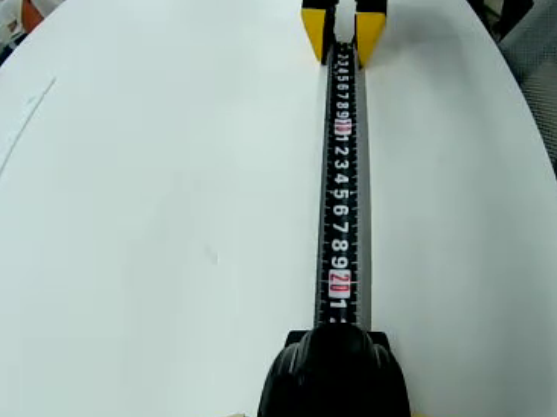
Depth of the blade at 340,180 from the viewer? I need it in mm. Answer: about 187 mm
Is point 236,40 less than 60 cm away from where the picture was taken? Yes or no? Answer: yes
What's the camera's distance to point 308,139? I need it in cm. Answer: about 21.5 cm
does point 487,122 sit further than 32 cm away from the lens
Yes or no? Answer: no
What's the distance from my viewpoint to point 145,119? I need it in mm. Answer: about 266 mm
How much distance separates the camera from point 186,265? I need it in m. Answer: about 0.189 m
